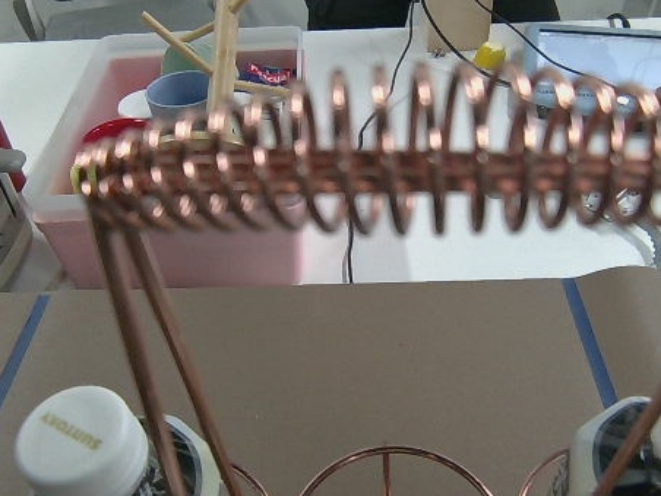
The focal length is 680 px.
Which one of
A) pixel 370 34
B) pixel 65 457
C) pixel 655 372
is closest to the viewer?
pixel 65 457

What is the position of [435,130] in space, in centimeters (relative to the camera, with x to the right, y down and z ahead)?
(1.3, -1.5, 8.5)

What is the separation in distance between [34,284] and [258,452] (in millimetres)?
370

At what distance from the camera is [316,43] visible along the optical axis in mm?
1073

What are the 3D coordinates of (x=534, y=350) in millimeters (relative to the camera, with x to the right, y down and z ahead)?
(139, 70, 460)

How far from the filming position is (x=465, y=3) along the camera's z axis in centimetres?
97.5

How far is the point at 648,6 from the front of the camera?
2.32 m

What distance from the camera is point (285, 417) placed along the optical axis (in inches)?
16.97

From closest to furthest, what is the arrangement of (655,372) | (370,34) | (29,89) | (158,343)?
(655,372)
(158,343)
(29,89)
(370,34)

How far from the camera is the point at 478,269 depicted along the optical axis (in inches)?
26.44

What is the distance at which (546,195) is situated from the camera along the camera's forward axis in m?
0.08

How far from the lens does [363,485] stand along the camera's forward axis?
393 mm

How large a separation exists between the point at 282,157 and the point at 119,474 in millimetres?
124

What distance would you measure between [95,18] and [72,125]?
4.901 ft

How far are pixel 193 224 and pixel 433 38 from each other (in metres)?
0.99

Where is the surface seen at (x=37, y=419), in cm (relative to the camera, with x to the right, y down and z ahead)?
(-7.7, 4.5, 17.9)

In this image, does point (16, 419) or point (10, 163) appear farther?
point (10, 163)

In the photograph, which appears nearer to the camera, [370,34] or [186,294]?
[186,294]

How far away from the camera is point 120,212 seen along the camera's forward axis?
87mm

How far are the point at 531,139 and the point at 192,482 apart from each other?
0.16 m

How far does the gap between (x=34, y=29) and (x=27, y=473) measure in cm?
207.5

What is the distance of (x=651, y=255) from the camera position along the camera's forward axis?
66.9 centimetres
